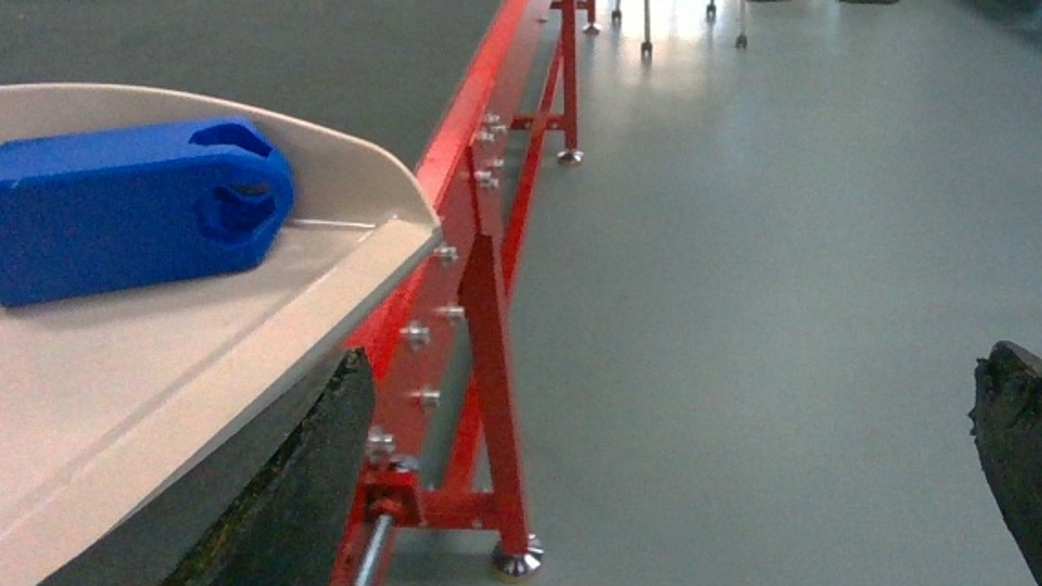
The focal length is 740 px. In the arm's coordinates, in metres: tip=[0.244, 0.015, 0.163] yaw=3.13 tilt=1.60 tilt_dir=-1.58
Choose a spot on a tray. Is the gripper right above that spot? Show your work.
Tray: at (129, 385)
Going straight down, the gripper lands: below the image
Gap right in the image ≈ -0.155 m
Gap up in the image ≈ 0.090 m
Image right, in the arm's axes = (cos(yaw), sin(yaw)) = (cos(3.13), sin(3.13)) = (-1.000, 0.012)
Image up, in the arm's axes = (-sin(yaw), cos(yaw)) = (-0.012, -1.000)
Move = gap right × image right + gap up × image up = -0.155 × (-1.000, 0.012) + 0.090 × (-0.012, -1.000) = (0.154, -0.092) m
New position = tip + move = (0.244, 0.015) + (0.154, -0.092) = (0.398, -0.077) m
Distance to move = √(0.154² + (-0.092)²) = 0.179 m
Lined up (within 0.02 m)? 0.179 ≥ 0.02, so no
